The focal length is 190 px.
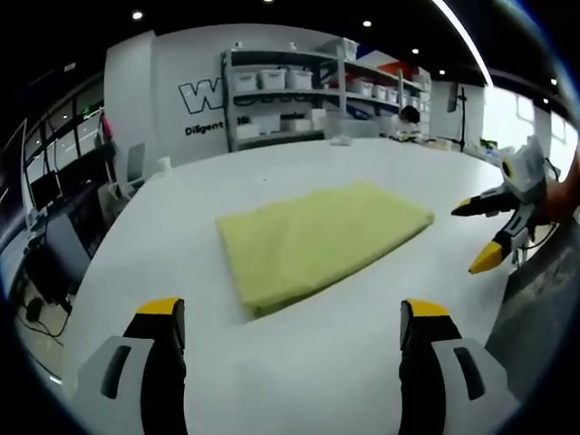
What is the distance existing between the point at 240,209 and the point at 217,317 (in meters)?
0.244

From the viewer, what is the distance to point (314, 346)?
147mm

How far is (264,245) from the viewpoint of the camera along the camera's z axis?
10.59 inches

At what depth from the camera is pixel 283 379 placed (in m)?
0.120

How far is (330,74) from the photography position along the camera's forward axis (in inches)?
101.17

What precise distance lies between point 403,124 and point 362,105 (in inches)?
69.63

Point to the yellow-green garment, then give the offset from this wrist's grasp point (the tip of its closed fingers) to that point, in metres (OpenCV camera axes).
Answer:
(317, 238), offset (0.038, -0.018, 0.155)

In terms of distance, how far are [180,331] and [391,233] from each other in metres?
0.297

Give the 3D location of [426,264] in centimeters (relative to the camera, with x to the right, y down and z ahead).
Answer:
(18.8, 6.7, 22.0)

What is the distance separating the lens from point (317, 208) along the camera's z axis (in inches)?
14.17

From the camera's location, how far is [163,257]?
0.855ft

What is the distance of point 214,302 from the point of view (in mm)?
194

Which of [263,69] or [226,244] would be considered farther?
[263,69]

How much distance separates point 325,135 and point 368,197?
1.889 metres

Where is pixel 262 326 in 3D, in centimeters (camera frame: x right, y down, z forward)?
(-3.1, 11.0, 16.8)

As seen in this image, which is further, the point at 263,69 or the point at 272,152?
the point at 263,69

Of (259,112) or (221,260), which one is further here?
(259,112)

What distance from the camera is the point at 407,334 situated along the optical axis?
0.071 metres
